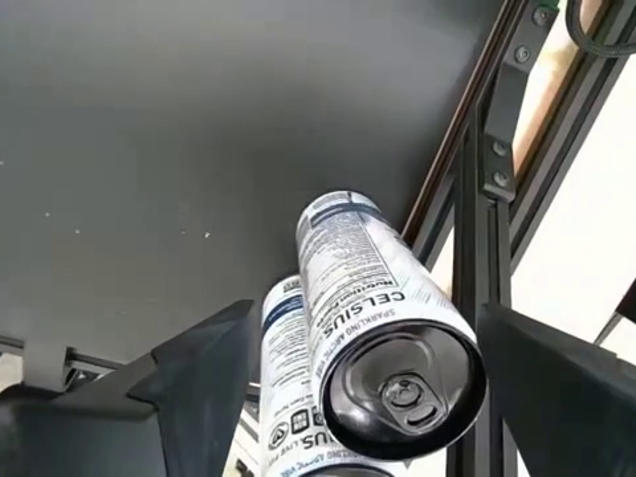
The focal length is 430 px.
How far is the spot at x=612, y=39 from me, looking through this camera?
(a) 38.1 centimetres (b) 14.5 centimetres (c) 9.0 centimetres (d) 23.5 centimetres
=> d
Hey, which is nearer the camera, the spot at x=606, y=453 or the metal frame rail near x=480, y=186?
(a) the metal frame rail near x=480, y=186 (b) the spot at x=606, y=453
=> b
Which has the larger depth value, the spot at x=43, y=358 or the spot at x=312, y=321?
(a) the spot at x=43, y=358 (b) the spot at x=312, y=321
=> a
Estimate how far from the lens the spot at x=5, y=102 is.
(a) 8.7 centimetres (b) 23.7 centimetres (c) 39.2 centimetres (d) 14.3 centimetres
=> b
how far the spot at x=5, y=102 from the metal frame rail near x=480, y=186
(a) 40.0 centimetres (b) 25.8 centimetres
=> b
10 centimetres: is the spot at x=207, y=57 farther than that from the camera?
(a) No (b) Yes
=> b
